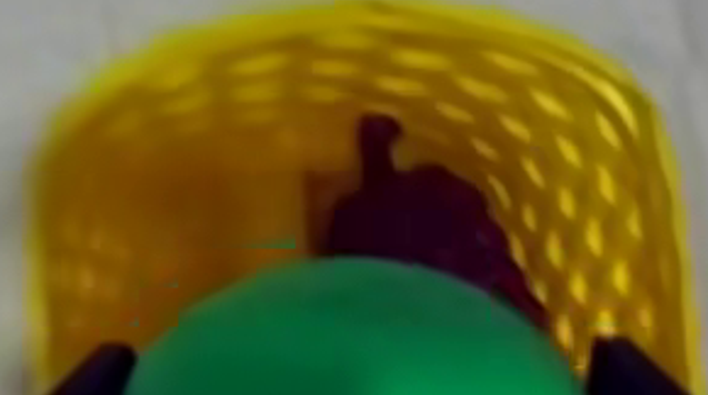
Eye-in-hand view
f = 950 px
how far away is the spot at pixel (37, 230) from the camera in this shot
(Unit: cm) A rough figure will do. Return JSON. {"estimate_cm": 23}
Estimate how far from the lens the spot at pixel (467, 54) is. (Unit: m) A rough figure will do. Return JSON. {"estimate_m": 0.28}
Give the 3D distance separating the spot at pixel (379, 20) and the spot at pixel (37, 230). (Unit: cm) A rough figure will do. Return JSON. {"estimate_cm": 11}
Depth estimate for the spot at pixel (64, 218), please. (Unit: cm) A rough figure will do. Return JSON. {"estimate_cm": 24}
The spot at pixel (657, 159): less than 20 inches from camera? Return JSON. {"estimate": true}
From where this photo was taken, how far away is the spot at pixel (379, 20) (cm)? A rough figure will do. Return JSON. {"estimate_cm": 26}
